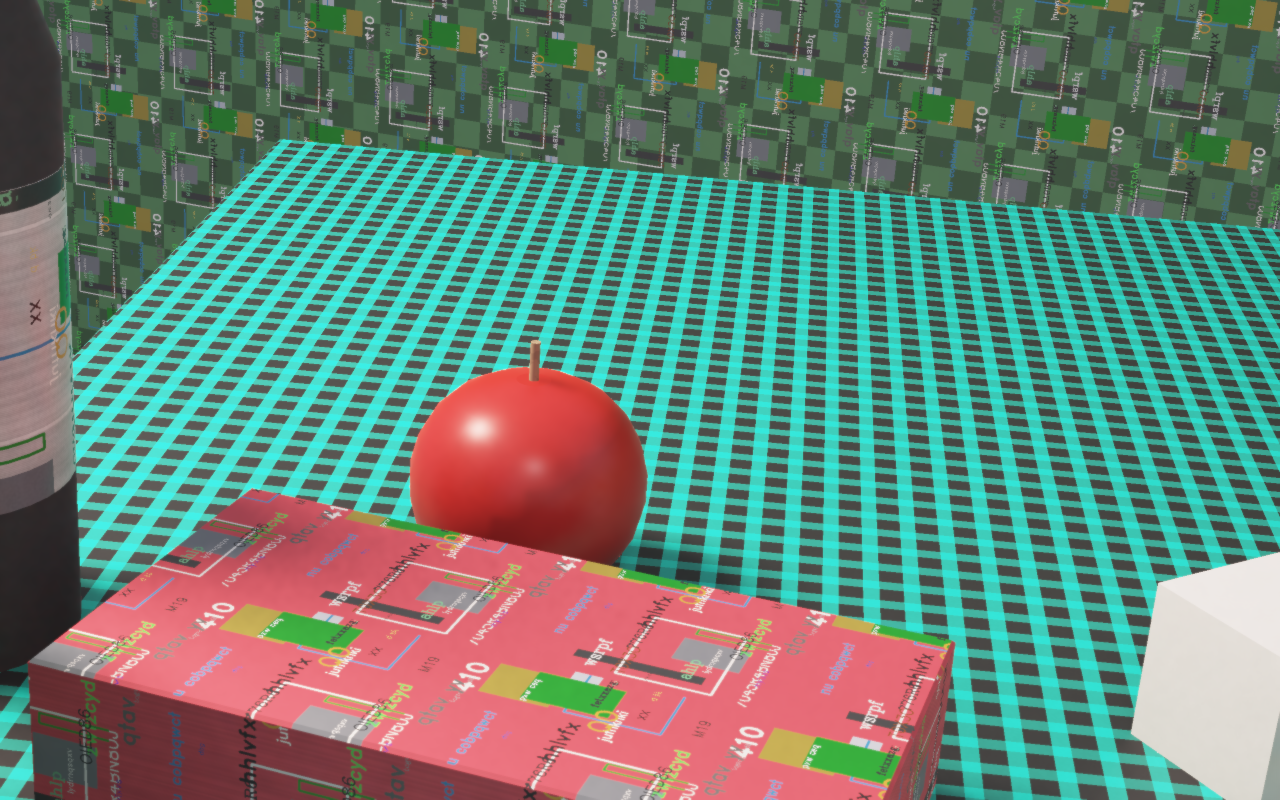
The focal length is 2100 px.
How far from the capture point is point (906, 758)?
16.15 inches

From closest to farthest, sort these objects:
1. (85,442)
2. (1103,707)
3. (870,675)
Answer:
(870,675) < (1103,707) < (85,442)

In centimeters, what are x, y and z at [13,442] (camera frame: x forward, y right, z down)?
(46.9, -14.0, 0.9)

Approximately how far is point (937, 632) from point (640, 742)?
0.15 meters

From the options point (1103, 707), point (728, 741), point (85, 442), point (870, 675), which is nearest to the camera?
point (728, 741)

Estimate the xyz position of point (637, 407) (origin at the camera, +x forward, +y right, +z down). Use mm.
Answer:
(660, -1, 2)

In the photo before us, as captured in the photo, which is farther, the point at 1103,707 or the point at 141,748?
the point at 1103,707

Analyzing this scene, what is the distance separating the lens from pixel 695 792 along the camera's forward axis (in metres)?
0.39

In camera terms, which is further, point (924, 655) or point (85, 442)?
point (85, 442)

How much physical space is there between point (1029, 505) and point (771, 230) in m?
0.26

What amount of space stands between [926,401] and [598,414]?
191mm

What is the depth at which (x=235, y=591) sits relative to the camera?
0.45m

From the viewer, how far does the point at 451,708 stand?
1.356ft

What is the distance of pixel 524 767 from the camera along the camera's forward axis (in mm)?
396

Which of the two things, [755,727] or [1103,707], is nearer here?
[755,727]

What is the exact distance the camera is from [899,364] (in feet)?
2.33

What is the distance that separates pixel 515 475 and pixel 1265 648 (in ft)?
0.58

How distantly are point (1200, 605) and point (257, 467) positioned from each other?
10.60 inches

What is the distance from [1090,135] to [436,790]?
87.08 inches

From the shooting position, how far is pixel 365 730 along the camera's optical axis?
0.40 metres

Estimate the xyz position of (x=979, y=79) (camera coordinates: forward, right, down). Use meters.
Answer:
(2.519, 0.407, -0.384)

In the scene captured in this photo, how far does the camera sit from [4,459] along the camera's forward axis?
468 mm

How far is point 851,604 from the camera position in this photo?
21.52 inches
